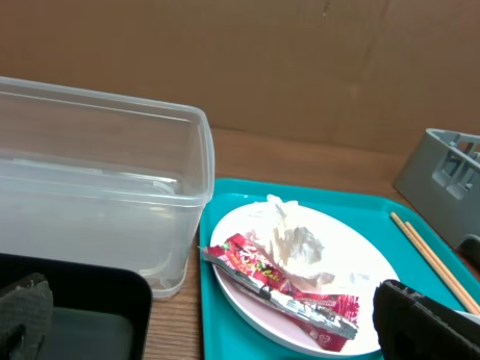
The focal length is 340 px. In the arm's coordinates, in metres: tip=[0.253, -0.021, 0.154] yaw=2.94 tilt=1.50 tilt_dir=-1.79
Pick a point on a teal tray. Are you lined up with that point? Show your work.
Teal tray: at (232, 340)
Spot straight below the gripper: below the image
Error right in the image ≈ 0.050 m
Error up in the image ≈ 0.099 m
Image right, in the arm's axes = (cos(yaw), sin(yaw)) = (cos(2.94), sin(2.94)) = (-0.980, 0.200)
Image up, in the arm's axes = (-sin(yaw), cos(yaw)) = (-0.200, -0.980)
Move = error right × image right + error up × image up = 0.050 × (-0.980, 0.200) + 0.099 × (-0.200, -0.980) = (-0.069, -0.087) m
Goal = tip + move = (0.253, -0.021) + (-0.069, -0.087) = (0.184, -0.108) m
Distance to move = √((-0.069)² + (-0.087)²) = 0.111 m
Lined up (within 0.02 m)? 0.111 ≥ 0.02, so no
